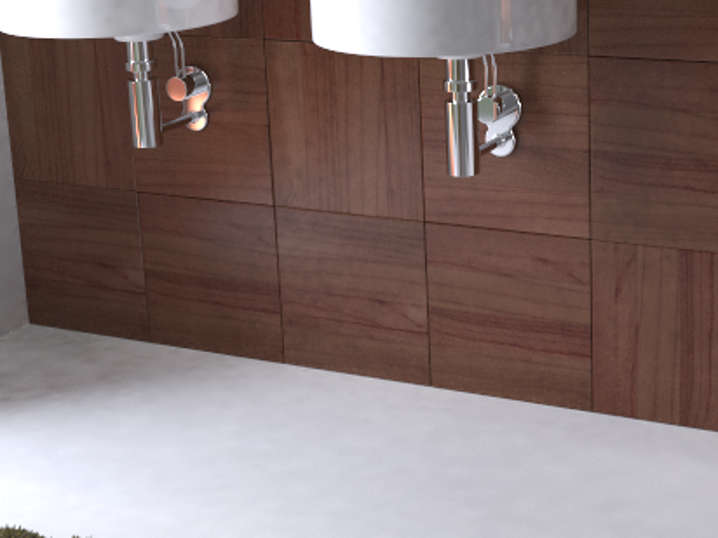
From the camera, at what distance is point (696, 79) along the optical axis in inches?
96.1

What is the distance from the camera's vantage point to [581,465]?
2.52 m

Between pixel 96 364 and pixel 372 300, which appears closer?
pixel 372 300

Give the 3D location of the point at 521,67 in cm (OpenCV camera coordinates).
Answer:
(28, -34, 258)

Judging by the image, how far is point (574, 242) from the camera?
8.64 ft

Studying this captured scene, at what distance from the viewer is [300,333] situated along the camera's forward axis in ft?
9.75

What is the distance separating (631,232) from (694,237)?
0.36 feet

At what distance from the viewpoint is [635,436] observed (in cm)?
262

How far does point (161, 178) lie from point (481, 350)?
0.73 metres

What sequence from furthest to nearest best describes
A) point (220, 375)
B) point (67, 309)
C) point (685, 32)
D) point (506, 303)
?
point (67, 309), point (220, 375), point (506, 303), point (685, 32)

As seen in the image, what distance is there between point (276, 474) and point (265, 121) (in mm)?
684

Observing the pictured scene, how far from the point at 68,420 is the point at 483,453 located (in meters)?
0.76

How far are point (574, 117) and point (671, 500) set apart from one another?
2.12ft

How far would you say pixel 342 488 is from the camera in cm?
249

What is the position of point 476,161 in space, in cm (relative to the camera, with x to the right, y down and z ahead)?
(19, -18, 249)

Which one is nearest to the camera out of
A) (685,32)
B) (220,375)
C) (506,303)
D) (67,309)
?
(685,32)

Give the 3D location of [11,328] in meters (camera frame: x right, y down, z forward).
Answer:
(-0.72, 0.12, 3.26)

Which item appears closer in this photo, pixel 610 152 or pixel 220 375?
pixel 610 152

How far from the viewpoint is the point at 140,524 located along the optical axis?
2.41 meters

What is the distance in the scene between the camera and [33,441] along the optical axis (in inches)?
108

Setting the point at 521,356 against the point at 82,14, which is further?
the point at 521,356

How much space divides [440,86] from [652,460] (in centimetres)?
73

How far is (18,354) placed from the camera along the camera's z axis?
314 cm
